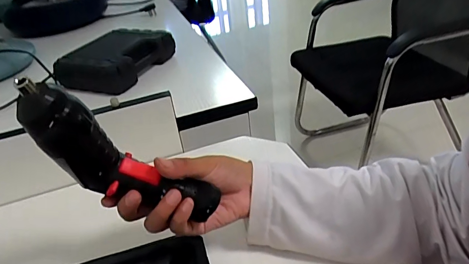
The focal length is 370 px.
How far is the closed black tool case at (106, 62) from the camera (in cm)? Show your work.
Edges: (66, 88), (171, 33)
Physical size parallel to the image plane ≈ 24.9 cm
Apparent size = √((171 − 66)² + (88 − 33)²) = 119 px
Depth = focal length × physical size ÷ apparent size = 370 × 24.9 ÷ 119 = 77.4 cm
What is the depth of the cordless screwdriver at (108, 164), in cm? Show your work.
Edges: (14, 83), (213, 211)
Physical size parallel to the image plane ≈ 18.5 cm
Apparent size = √((213 − 14)² + (211 − 83)²) = 237 px
Depth = focal length × physical size ÷ apparent size = 370 × 18.5 ÷ 237 = 28.9 cm
